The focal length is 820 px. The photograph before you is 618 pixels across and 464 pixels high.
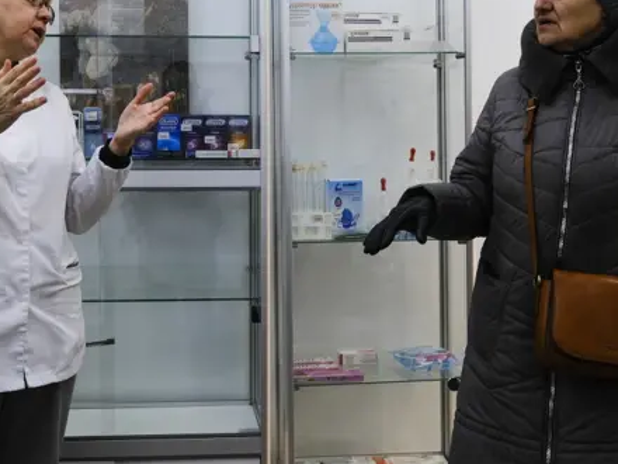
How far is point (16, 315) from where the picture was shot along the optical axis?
5.69 feet

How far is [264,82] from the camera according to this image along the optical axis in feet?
7.63

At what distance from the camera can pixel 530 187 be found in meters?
1.66

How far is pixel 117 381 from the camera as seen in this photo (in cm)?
266

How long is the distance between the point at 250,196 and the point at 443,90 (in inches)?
27.1

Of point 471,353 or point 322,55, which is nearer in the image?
point 471,353

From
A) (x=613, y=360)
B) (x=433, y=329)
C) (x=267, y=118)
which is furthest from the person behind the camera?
(x=433, y=329)

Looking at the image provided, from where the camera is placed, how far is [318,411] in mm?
2677

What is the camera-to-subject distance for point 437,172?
2.58 m

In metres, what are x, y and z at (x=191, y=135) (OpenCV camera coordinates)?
(-0.35, -0.29, 2.44)

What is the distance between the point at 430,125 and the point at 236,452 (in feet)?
3.81

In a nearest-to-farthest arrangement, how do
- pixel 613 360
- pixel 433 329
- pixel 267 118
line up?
pixel 613 360, pixel 267 118, pixel 433 329

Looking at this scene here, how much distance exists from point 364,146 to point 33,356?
1.30 meters

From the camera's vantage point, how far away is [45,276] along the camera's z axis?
1.79 meters

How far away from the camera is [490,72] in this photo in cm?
269

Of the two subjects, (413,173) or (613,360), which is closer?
(613,360)

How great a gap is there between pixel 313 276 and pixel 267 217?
0.40 m

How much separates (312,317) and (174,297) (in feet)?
1.49

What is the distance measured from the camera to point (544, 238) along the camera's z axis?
1.66m

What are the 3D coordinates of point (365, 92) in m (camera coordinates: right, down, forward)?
(0.18, -0.45, 2.62)

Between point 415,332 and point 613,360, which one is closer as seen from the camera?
point 613,360

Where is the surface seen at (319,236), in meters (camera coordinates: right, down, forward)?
(0.03, 0.01, 2.38)

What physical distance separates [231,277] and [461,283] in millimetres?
737
